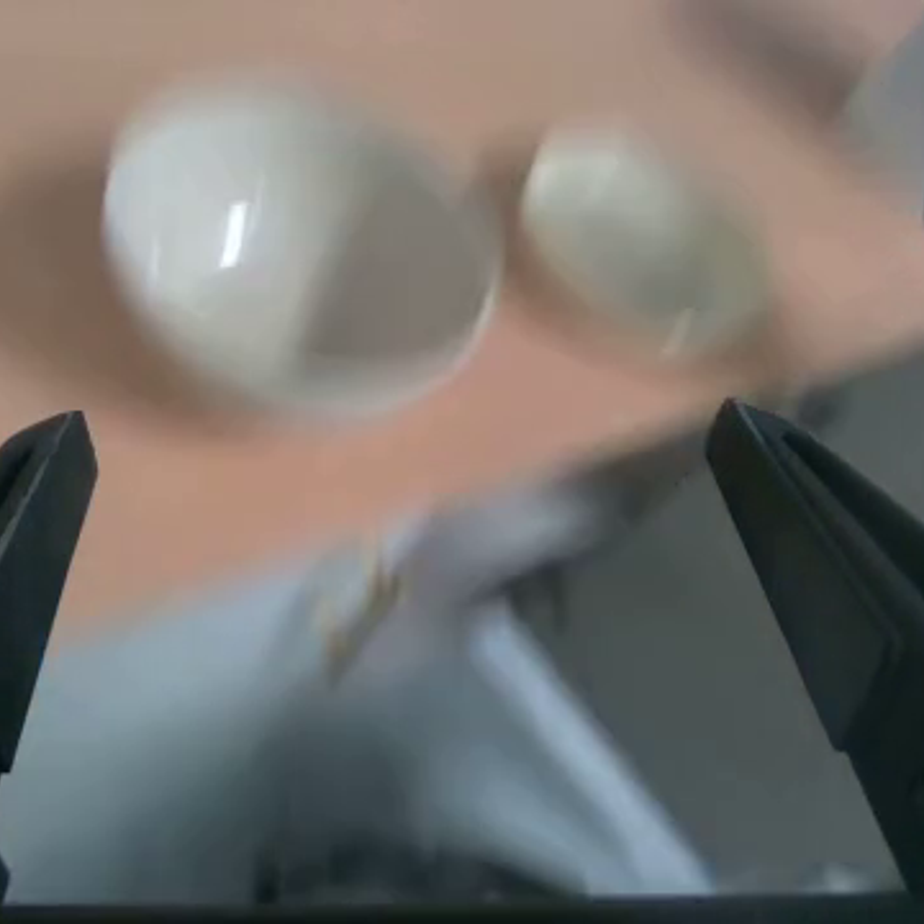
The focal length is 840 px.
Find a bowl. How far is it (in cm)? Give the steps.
Pixel: (640, 242)
Edge pixels: (534, 155), (743, 337)
Apparent span = √((743 − 534)² + (337 − 155)²) = 277 px
Physical span ≈ 13.7 cm
Depth = focal length × physical span ÷ apparent span = 840 × 13.7 ÷ 277 = 41.5 cm
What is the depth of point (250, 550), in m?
0.268
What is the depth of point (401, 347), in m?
0.308
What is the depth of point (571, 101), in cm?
46.8
